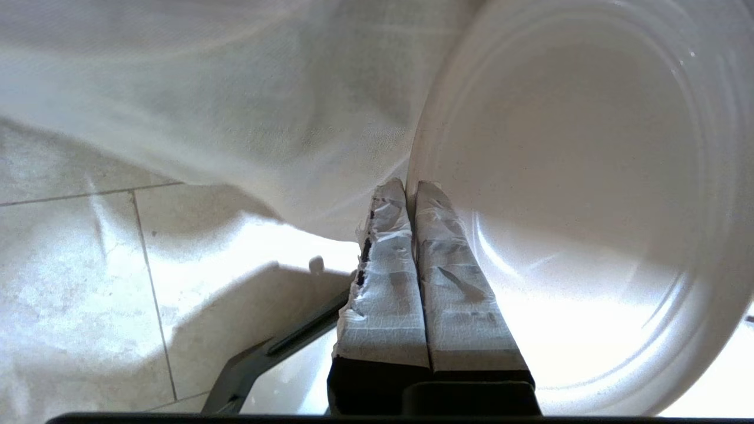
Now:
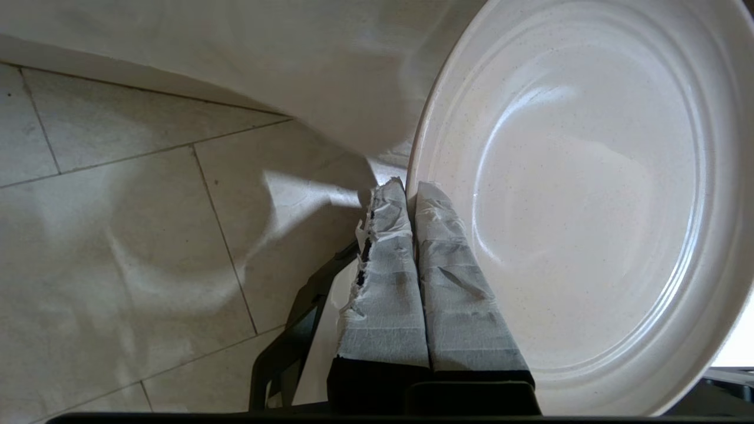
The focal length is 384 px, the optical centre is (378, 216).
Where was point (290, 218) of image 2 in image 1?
[232, 278]
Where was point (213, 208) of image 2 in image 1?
[146, 261]
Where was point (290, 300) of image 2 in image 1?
[219, 365]
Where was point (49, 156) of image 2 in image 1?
out of view
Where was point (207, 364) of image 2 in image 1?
out of view
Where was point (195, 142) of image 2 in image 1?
[136, 188]
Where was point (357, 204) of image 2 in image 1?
[307, 269]
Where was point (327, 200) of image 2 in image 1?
[275, 263]
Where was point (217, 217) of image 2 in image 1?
[149, 271]
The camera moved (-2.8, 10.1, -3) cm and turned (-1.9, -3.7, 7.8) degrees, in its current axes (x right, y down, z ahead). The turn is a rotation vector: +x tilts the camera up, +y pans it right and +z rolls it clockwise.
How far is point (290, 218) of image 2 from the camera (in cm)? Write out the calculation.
In image 1: (232, 278)
Lens distortion: small
Without the rotation = (232, 278) rotated by (1.9, 3.7, -7.8) degrees = (269, 281)
Shift in y = 281 - 218 = 63 px
Pixels from centre = 281 - 216 = 65 px
Depth = (focal length * move down - pixels from centre * move ahead) / shift = (384 * 10.1 - 65 * (-3)) / 63 = (3878.4 - (-195)) / 63 = 4073.4 / 63 = 64.7 cm
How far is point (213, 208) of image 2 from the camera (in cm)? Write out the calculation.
In image 1: (146, 261)
Lens distortion: small
Without the rotation = (146, 261) rotated by (1.9, 3.7, -7.8) degrees = (186, 275)
Shift in y = 275 - 208 = 67 px
Pixels from centre = 275 - 216 = 59 px
Depth = (focal length * move down - pixels from centre * move ahead) / shift = (384 * 10.1 - 59 * (-3)) / 67 = (3878.4 - (-177)) / 67 = 4055.4 / 67 = 60.5 cm
